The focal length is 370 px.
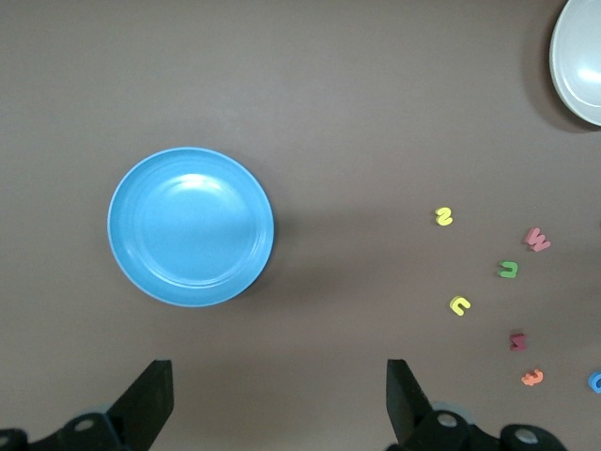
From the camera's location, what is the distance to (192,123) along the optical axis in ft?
1.446

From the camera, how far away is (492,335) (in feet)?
1.768

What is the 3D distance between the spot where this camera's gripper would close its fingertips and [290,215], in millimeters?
320

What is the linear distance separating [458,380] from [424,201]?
28.0 cm

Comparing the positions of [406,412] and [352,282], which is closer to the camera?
[406,412]

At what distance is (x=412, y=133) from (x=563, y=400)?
492 millimetres

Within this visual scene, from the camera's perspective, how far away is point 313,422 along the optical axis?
53.1 centimetres

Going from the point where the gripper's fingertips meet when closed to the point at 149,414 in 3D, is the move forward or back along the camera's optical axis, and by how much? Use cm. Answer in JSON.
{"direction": "back", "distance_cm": 3.7}

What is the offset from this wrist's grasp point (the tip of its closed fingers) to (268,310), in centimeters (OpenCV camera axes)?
(-3.8, 4.7, 32.9)

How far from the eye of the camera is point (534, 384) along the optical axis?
22.16 inches

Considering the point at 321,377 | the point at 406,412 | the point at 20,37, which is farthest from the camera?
the point at 321,377

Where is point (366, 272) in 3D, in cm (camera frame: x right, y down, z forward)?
(8.7, 5.8, 49.9)

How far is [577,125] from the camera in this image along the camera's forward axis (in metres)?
0.495

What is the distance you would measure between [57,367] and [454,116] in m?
0.619

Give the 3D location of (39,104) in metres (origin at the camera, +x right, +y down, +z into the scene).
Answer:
(-0.306, -0.145, 0.419)

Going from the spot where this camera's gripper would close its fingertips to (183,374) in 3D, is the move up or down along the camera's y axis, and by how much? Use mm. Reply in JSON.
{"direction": "down", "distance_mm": 137}

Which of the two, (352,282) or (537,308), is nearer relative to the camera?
(352,282)

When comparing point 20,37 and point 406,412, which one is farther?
point 20,37

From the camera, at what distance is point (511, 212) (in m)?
0.507

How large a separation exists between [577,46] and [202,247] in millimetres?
549

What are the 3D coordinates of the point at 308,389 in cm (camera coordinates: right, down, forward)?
(0.7, 22.9, 52.1)

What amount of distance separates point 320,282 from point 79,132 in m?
0.351

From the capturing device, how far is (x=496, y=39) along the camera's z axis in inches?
18.20

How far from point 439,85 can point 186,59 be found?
1.038 feet

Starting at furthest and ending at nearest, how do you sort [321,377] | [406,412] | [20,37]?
[321,377], [20,37], [406,412]

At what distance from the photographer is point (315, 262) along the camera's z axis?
48.9 cm

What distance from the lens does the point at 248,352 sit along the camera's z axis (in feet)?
1.645
